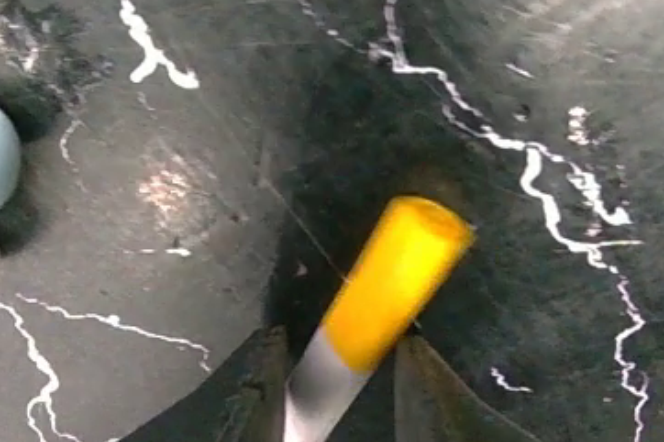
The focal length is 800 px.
(1) Where in the image do you see a yellow cap, and how far from the camera (in centimetres)?
Solution: (393, 279), 13.0 cm
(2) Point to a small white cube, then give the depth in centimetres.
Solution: There isn't a small white cube in this view.
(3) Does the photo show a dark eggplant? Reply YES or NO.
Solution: NO
